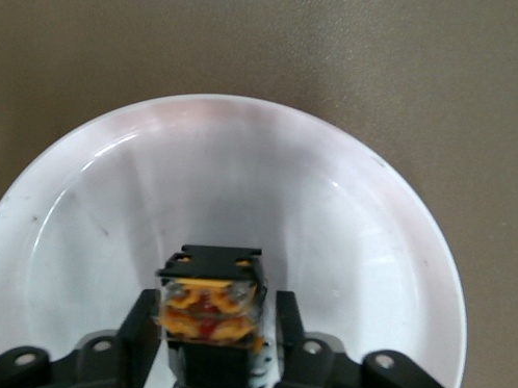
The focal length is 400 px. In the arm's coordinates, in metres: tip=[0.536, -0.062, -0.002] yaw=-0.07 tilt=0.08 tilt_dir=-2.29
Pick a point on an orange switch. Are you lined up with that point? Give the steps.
Orange switch: at (211, 308)
Spot straight below the gripper: (220, 314)
Offset right in the image ≈ 0.000 m
Offset up in the image ≈ 0.018 m
Image right, in the arm's axes = (cos(yaw), sin(yaw)) = (cos(-0.07), sin(-0.07)) = (0.998, -0.070)
Image up, in the arm's axes = (-sin(yaw), cos(yaw)) = (0.070, 0.998)
Move = offset right · image right + offset up · image up = 0.000 · (0.998, -0.070) + 0.018 · (0.070, 0.998) = (0.001, 0.018) m
Goal = tip + move = (0.536, -0.062) + (0.001, 0.018) = (0.537, -0.044) m
Length of the move = √(0.001² + 0.018²) = 0.018 m
Lined up (within 0.02 m)? 0.018 < 0.02, so yes
